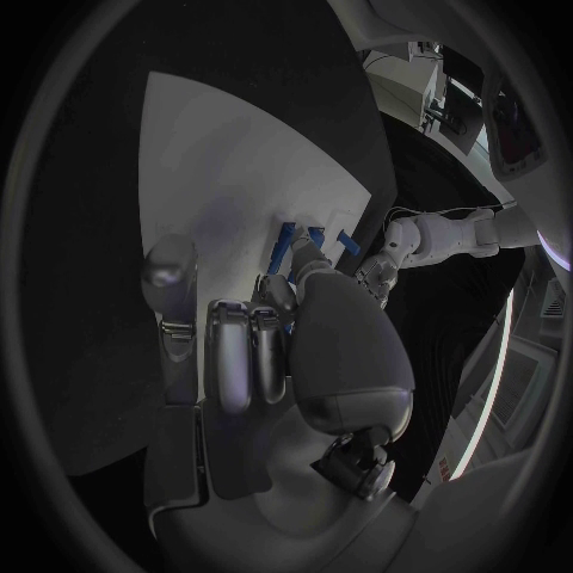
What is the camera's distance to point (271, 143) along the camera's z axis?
10.5 centimetres

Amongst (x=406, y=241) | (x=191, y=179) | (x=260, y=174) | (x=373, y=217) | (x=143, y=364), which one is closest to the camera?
(x=191, y=179)

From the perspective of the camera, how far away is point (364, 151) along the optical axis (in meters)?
0.20

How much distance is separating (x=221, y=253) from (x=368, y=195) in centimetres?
32.7

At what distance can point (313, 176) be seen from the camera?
15.8cm

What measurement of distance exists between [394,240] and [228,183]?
0.39 m

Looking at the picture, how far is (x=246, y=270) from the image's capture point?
172 millimetres

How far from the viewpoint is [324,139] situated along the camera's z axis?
0.14 m

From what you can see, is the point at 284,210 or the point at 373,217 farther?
the point at 373,217

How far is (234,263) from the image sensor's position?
15.5 cm

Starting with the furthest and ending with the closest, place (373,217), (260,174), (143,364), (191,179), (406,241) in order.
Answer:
(373,217)
(406,241)
(143,364)
(260,174)
(191,179)

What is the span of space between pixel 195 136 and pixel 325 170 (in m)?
0.14

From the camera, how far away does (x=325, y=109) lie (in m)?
0.11

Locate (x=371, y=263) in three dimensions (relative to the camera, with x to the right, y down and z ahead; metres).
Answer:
(0.231, -0.046, 0.378)

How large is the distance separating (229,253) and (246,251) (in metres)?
0.02

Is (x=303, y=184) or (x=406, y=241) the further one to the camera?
(x=406, y=241)

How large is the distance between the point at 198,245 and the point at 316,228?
0.433ft

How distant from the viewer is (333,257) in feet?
1.14

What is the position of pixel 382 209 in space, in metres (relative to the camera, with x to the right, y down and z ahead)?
(0.345, -0.210, 0.469)

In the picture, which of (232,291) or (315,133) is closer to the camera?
(315,133)

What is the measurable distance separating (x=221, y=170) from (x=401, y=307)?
100.9 cm

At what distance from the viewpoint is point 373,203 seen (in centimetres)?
36.3

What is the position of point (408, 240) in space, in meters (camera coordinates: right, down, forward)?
(0.320, -0.091, 0.327)
